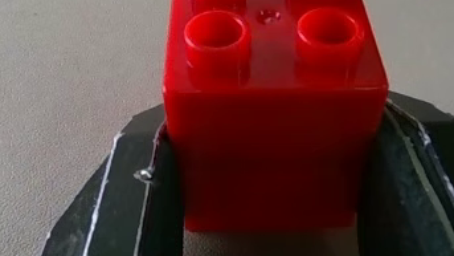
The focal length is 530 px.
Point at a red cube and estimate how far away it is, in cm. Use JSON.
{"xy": [275, 84], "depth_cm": 6.9}
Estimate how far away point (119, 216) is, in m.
0.062
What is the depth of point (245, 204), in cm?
8.3
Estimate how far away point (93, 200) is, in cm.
6.5
